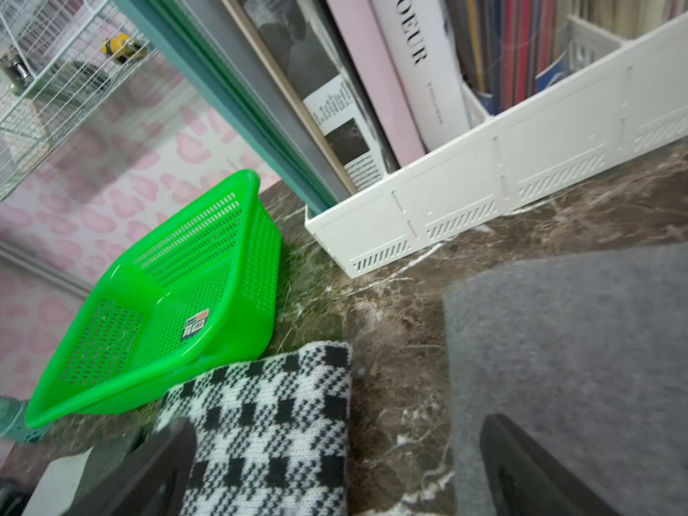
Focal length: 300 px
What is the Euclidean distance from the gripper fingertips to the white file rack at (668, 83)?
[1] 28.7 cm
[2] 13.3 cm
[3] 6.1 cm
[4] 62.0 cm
[1]
